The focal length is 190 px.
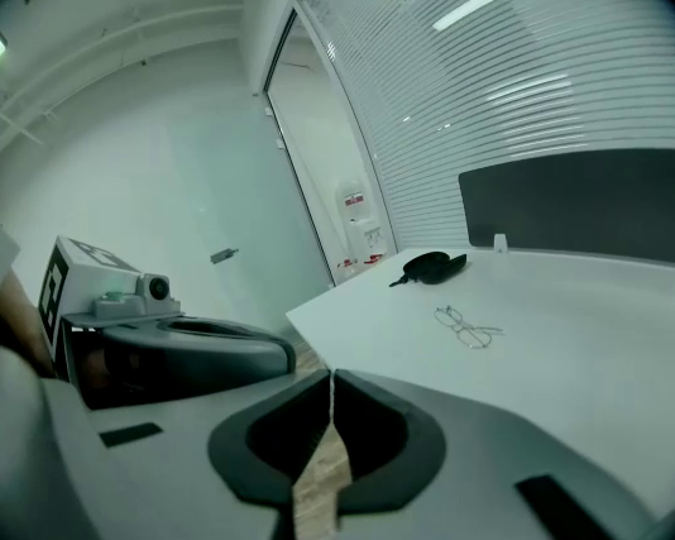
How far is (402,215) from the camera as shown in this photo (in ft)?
2.53

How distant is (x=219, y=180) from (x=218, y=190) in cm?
8.0

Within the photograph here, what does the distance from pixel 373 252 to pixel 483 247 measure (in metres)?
1.37

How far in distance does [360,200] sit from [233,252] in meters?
1.28

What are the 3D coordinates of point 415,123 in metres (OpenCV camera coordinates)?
(0.266, -0.504, 0.541)

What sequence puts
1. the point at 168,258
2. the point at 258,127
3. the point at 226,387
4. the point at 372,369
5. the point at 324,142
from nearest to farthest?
the point at 226,387, the point at 372,369, the point at 168,258, the point at 258,127, the point at 324,142

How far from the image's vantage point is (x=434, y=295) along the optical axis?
1.313ft

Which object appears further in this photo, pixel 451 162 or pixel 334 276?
pixel 334 276

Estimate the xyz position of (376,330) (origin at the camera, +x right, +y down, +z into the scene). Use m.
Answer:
(0.076, 0.119, 0.359)

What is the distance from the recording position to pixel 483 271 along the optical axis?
1.344 ft

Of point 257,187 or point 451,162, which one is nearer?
point 451,162

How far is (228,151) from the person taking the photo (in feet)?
4.05

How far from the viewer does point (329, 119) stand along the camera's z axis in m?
1.79

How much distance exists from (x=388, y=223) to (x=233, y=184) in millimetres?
1198

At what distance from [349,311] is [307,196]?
1482 mm

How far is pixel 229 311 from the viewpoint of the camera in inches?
52.30

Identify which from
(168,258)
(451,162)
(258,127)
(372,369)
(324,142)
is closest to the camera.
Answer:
(372,369)

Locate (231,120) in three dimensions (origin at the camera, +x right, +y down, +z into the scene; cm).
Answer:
(-84.7, -122.6, 121.3)

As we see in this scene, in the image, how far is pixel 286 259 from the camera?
1.51m

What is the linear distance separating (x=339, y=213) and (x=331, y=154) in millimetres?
631

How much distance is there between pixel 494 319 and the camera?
0.26m

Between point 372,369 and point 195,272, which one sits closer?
point 372,369

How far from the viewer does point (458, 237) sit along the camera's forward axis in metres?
0.60
